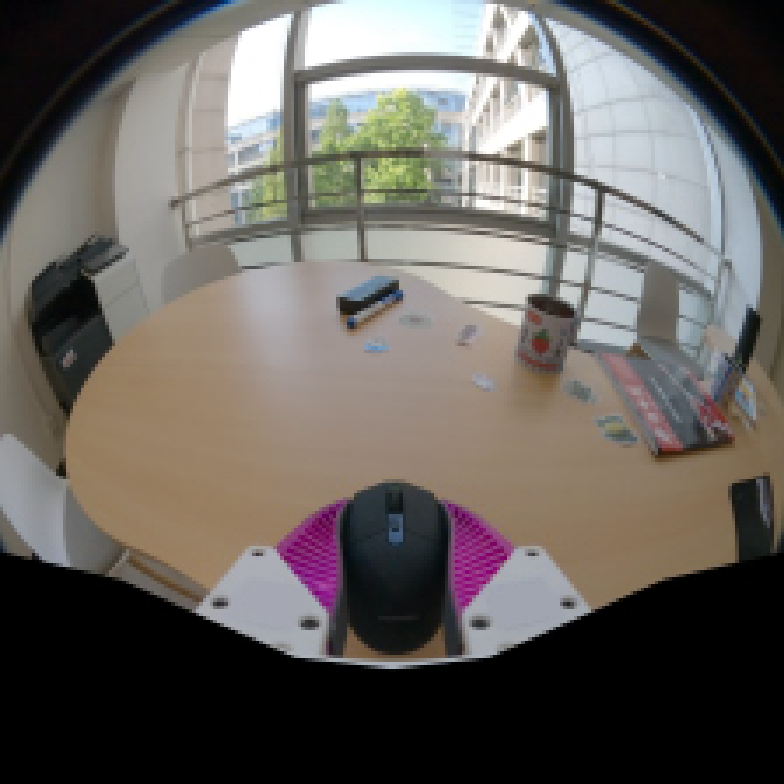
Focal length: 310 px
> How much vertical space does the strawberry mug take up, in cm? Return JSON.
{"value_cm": 8}
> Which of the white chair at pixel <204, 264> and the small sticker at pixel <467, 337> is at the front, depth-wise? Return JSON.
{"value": "small sticker"}
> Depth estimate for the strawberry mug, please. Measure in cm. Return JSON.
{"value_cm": 33}
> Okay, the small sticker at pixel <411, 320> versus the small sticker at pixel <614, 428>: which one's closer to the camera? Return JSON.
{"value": "small sticker at pixel <614, 428>"}
